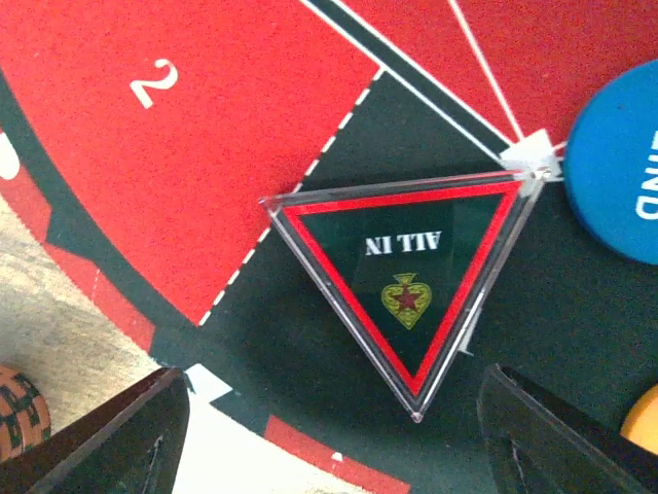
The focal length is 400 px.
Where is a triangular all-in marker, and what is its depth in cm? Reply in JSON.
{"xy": [403, 256], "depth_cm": 10.6}
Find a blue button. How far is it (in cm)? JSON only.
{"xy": [611, 159], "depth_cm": 9.5}
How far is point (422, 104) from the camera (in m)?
0.103
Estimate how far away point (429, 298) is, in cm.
10.6
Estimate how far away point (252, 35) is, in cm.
10.8
